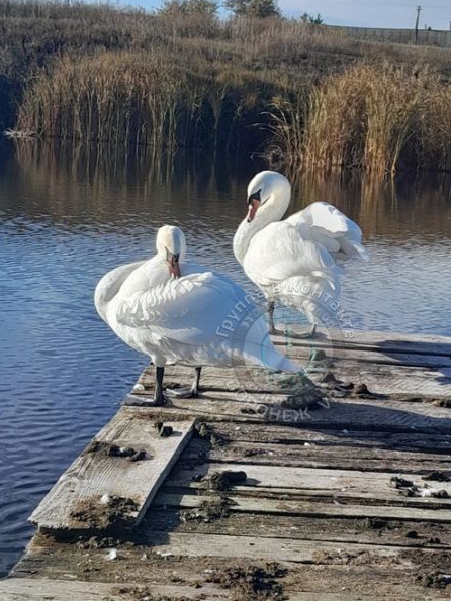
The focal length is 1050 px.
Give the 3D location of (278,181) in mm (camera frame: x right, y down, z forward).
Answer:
(468, -1051, 9286)

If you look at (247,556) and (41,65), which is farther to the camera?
(41,65)

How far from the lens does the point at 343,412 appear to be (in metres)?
5.93

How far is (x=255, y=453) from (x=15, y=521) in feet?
4.07

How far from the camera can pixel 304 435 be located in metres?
5.51

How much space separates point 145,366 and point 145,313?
2598 millimetres

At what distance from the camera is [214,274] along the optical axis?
575cm

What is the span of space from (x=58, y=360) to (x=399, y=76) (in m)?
20.1

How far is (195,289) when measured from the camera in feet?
18.3

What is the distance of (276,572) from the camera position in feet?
12.5

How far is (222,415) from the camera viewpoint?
5789 millimetres

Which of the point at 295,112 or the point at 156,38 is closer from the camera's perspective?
the point at 295,112

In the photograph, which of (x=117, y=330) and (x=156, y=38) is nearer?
(x=117, y=330)

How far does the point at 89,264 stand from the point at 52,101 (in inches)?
723

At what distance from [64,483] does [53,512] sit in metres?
0.37

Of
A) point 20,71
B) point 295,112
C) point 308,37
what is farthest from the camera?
point 308,37

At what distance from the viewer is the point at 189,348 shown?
223 inches

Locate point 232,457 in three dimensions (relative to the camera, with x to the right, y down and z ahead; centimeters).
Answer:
(3, 76, 511)

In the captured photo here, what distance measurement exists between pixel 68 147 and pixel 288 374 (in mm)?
22795

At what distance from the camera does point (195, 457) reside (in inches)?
200

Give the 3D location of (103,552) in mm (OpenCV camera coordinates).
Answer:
(-454, 938, 3931)

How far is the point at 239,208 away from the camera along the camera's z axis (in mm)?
18265

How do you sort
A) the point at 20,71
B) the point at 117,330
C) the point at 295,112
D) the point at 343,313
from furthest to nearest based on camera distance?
the point at 20,71
the point at 295,112
the point at 343,313
the point at 117,330
